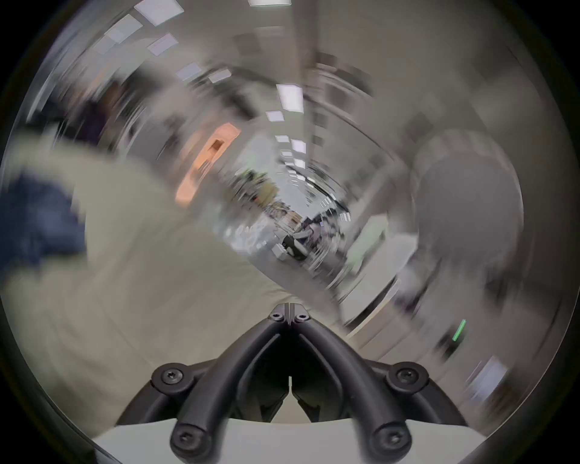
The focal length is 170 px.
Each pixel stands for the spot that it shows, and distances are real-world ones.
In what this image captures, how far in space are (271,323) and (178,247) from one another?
0.618 metres

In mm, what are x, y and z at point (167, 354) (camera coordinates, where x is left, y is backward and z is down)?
(258, -238, 258)

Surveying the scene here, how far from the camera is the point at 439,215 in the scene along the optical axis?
0.860 m

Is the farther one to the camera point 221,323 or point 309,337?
point 221,323

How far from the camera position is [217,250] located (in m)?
0.816

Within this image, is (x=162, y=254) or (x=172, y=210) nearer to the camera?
(x=162, y=254)

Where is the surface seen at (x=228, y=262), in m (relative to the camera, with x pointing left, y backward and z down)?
(0.315, -0.835, 0.154)

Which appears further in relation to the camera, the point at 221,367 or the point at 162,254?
the point at 162,254

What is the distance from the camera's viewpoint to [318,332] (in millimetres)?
74

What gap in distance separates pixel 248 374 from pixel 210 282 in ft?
1.995

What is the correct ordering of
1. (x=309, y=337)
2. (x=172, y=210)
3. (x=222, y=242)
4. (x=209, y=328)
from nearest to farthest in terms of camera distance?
(x=309, y=337) → (x=209, y=328) → (x=172, y=210) → (x=222, y=242)

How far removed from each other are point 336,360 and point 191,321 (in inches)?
18.19

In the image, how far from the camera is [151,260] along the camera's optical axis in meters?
0.386

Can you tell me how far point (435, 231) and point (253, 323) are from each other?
4.032ft

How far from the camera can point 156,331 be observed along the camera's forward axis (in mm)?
256

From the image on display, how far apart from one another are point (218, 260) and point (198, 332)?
1.377ft

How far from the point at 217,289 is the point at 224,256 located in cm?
27.7

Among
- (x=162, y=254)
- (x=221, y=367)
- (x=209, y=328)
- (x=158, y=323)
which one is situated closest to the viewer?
(x=221, y=367)

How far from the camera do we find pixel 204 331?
38.2 cm

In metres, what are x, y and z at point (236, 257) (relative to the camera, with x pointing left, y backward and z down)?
(0.316, -0.976, 0.150)

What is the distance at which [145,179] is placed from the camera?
23.76 inches

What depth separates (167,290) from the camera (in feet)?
1.217

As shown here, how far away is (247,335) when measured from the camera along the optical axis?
73 mm
